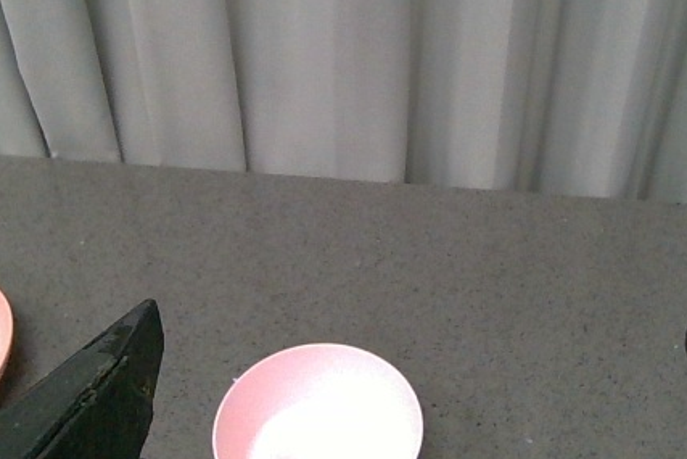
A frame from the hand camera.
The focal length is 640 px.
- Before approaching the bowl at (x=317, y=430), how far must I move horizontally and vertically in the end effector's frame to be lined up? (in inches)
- Go 1.4 inches to the left and 11.4 inches down.
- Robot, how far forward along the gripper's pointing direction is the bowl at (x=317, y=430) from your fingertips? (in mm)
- 204 millimeters more.
